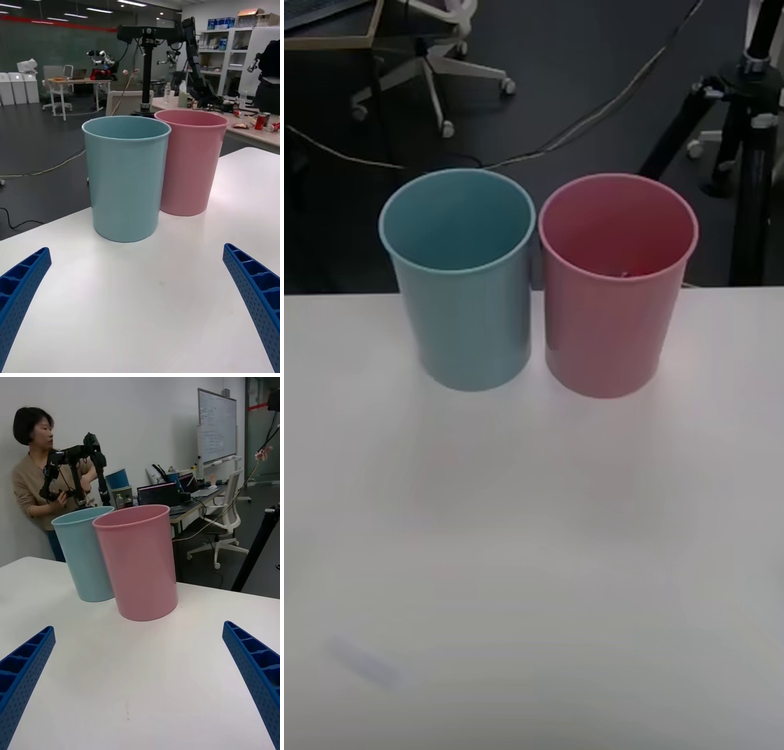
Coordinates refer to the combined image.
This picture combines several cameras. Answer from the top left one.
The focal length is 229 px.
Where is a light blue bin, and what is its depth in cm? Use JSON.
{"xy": [125, 175], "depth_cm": 38.8}
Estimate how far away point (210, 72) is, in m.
6.782
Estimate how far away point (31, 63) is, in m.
5.871
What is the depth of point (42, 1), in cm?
563.0
